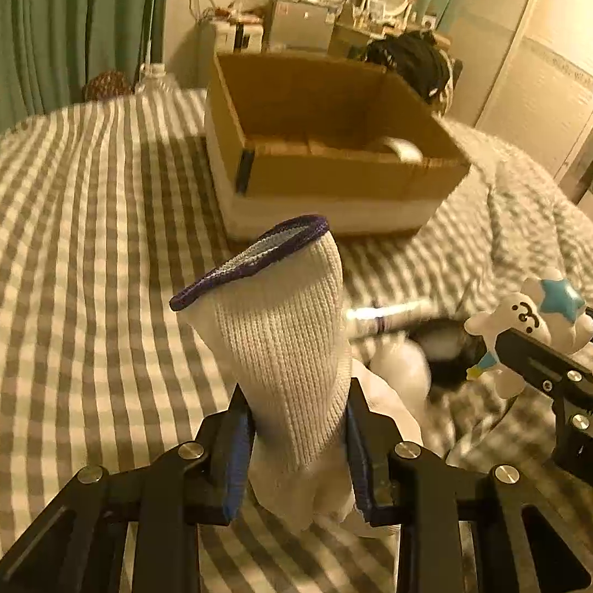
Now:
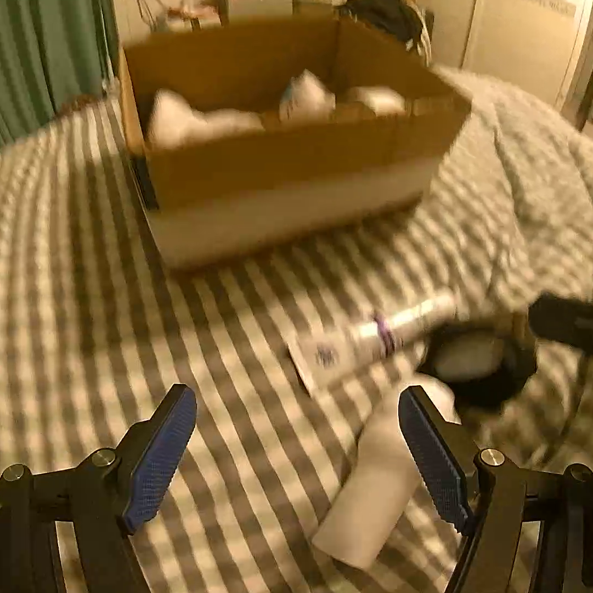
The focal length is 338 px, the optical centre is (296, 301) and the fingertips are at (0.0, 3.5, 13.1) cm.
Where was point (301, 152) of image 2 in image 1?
[349, 177]
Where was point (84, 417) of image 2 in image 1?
[148, 332]
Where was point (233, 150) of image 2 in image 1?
[305, 164]
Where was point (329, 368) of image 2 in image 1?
[341, 331]
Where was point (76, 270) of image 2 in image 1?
[147, 222]
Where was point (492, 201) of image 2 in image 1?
[474, 242]
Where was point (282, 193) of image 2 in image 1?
[328, 202]
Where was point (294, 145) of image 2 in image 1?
[347, 170]
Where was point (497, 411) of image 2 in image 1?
[455, 388]
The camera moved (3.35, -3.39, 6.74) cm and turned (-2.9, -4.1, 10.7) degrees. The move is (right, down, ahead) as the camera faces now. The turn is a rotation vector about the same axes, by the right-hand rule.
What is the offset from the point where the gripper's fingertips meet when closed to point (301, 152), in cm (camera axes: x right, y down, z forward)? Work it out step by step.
Match in image 1: (349, 177)
Lens distortion: small
With the camera's turn undone = (349, 177) rotated by (2.9, 4.1, -10.7) degrees = (349, 145)
Disparity in x = 349 - 301 = 48 px
Pixels from centre = 349 - 296 = 53 px
Depth = (focal length · move right - pixels from centre · move ahead) / disparity = (338 · 3.35 - 53 · 6.74) / 48 = (1132.3 - 357.22) / 48 = 775.08 / 48 = 16.1 cm
Right of the camera ≈ 0.2 cm
Down from the camera ≈ -7.6 cm
Offset = (right, down, depth) - fingertips = (0.2, -7.6, 16.1) - (0.0, 3.5, 13.1) = (0.2, -11.1, 3.0) cm
Between the fingers? no
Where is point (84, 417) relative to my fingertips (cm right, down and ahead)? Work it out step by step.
Match in image 1: (148, 332)
Lens distortion: too large to triangulate
Depth by eye ≈ 14.5 cm
Right of the camera ≈ -11.2 cm
Down from the camera ≈ 6.1 cm
Offset = (right, down, depth) - fingertips = (-11.2, 6.1, 14.5) - (0.0, 3.5, 13.1) = (-11.2, 2.6, 1.4) cm
Between the fingers? no
